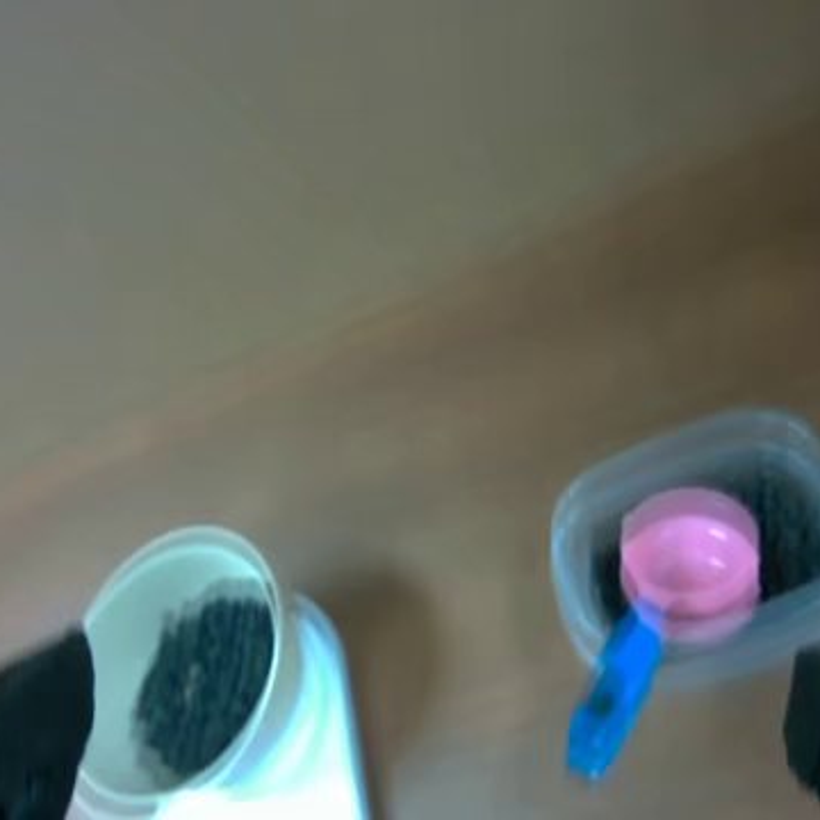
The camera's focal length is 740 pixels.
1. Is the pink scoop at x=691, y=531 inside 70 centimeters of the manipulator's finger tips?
Yes
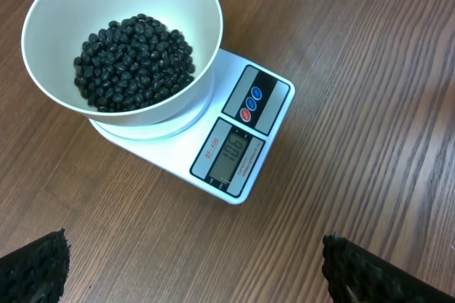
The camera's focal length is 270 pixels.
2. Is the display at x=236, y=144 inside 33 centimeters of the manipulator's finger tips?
Yes
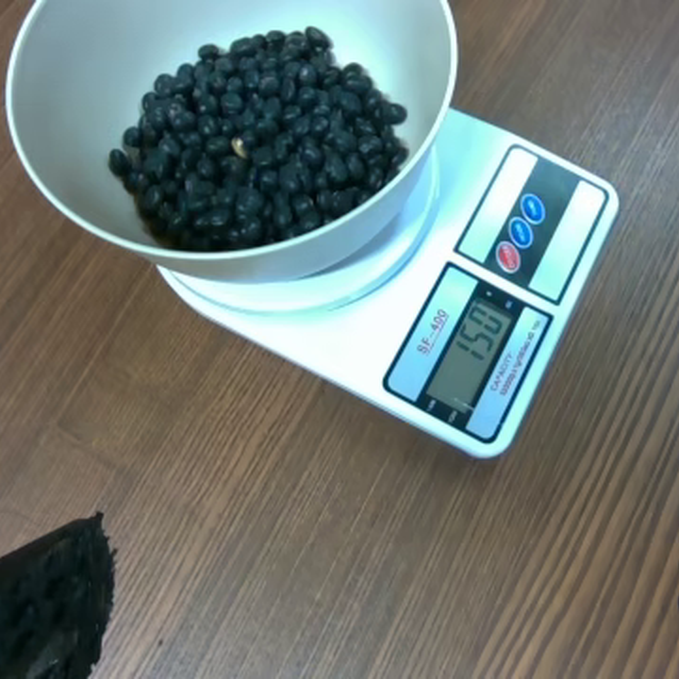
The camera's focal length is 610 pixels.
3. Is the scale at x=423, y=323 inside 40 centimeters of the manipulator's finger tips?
Yes
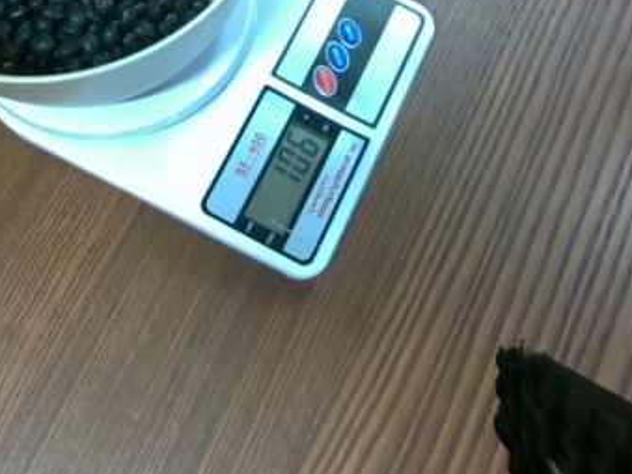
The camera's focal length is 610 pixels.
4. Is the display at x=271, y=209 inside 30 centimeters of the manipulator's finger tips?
Yes
